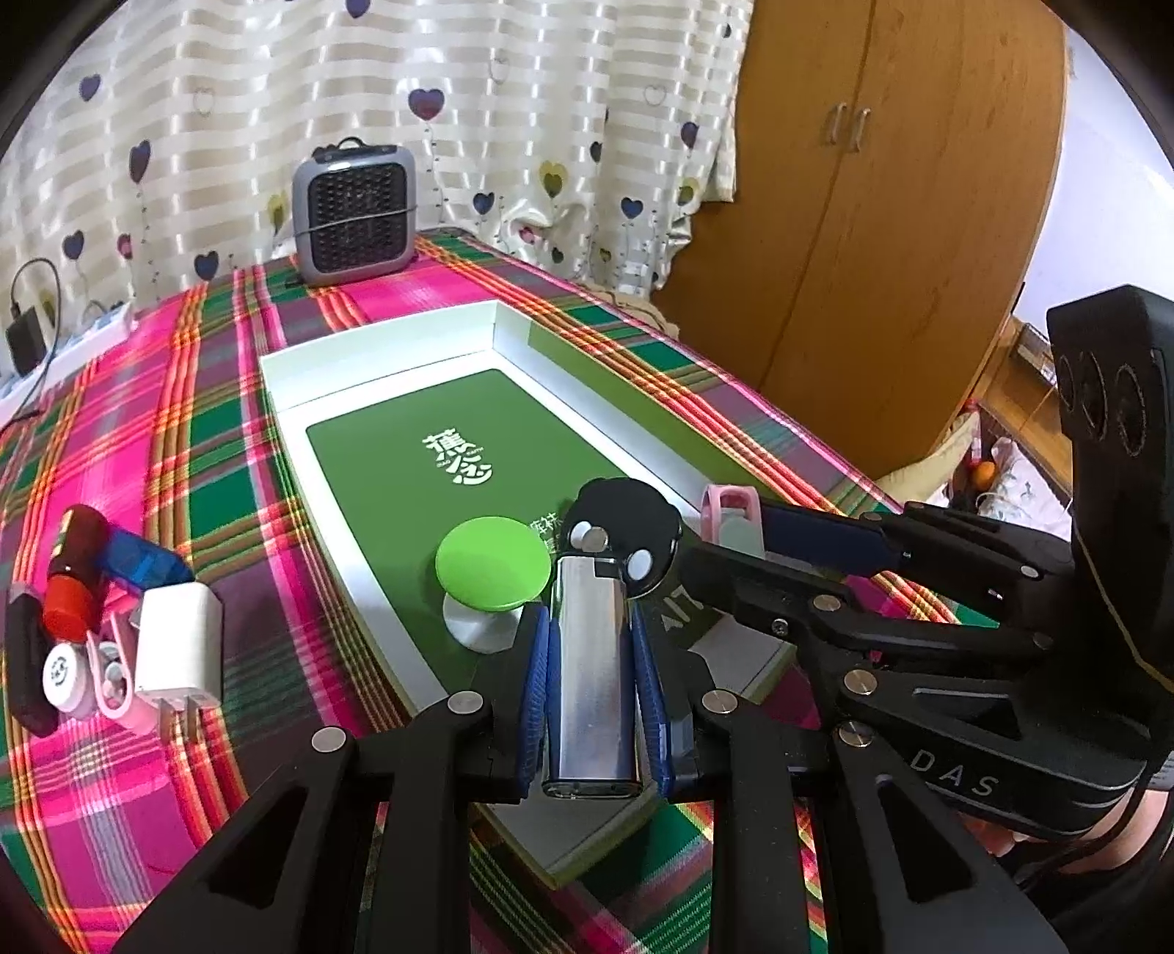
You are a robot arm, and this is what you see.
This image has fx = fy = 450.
- Is the green disc less wide than 2 cm?
- no
- With the green disc as the destination, does the small grey heater travel closer to the camera or farther from the camera?
- closer
- Toward the silver lighter: must the small grey heater shift left or right in the frame?
- right
- Does the small grey heater lie closer to the camera than the silver lighter, or farther from it?
- farther
- In the wrist camera image, which vertical direction is the green disc from the small grey heater? Reply with down or up.
- down
- The small grey heater won't move. To reach it, does the silver lighter go up or down in the image?
- up
